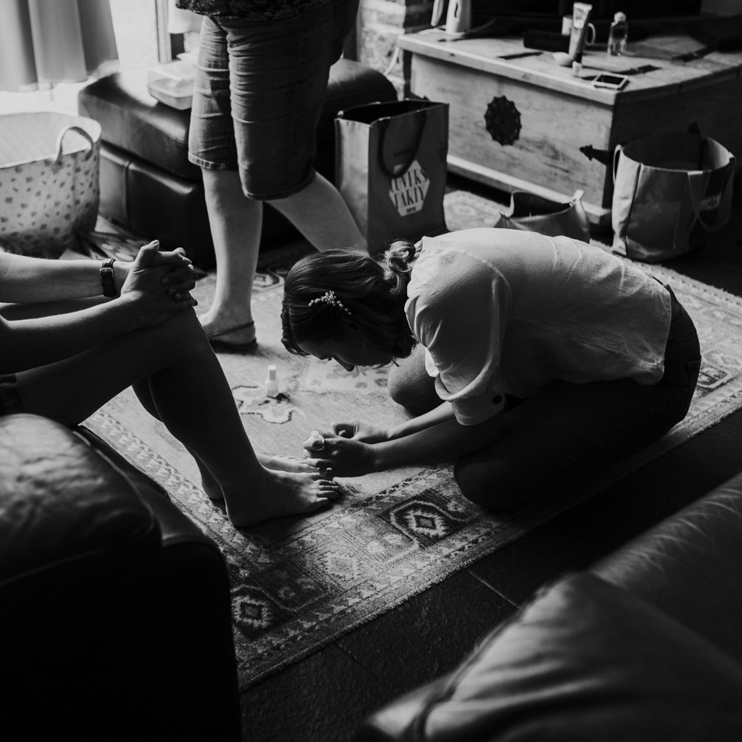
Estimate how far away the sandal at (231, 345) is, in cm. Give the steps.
Edges: (208, 341), (254, 326)
True size parallel to the image plane ≈ 11.3 cm
Size in pixels = √((254 - 208)² + (341 - 326)²) = 48 px
Focal length ≈ 990 px
Distance = focal length × true size / size in pixels = 990 × 11.3 / 48 = 233.1 cm
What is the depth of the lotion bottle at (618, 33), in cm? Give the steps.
Edges: (621, 11), (615, 55)
True size parallel to the image plane ≈ 13.5 cm
Size in pixels = √((621 - 615)² + (55 - 11)²) = 44 px
Distance = focal length × true size / size in pixels = 990 × 13.5 / 44 = 303.8 cm
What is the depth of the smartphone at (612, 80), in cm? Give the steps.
Edges: (593, 77), (629, 83)
True size parallel to the image plane ≈ 10.1 cm
Size in pixels = √((629 - 593)² + (83 - 77)²) = 36 px
Distance = focal length × true size / size in pixels = 990 × 10.1 / 36 = 277.8 cm
